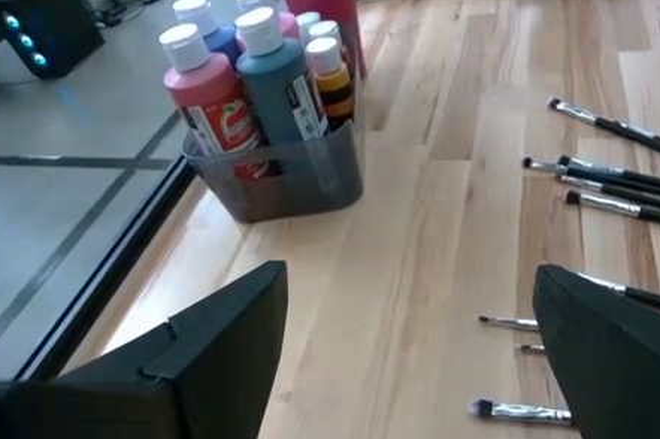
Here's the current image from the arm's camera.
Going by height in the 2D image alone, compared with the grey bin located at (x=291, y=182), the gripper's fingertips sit lower.
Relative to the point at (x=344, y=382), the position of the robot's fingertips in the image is higher.
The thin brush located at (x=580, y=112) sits 389 millimetres from the gripper's fingertips.
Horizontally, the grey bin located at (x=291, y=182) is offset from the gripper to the left.
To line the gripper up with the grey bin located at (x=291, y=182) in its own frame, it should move 73 millimetres to the left and 57 millimetres down.
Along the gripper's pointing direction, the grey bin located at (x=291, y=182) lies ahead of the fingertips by 278 millimetres.
